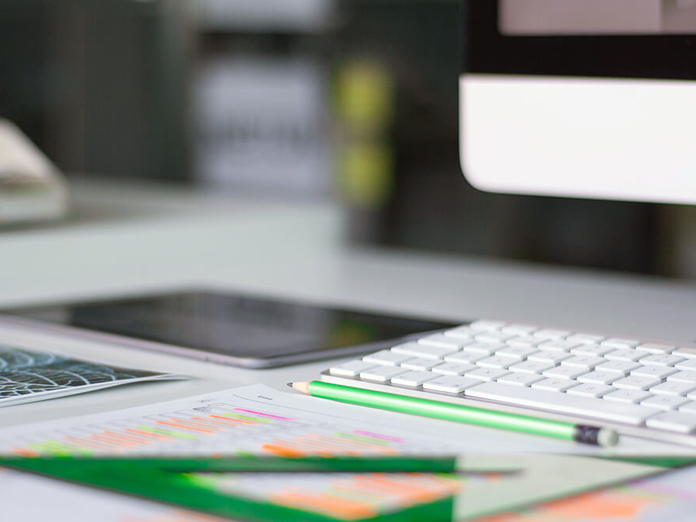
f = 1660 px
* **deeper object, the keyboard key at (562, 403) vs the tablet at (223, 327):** the tablet
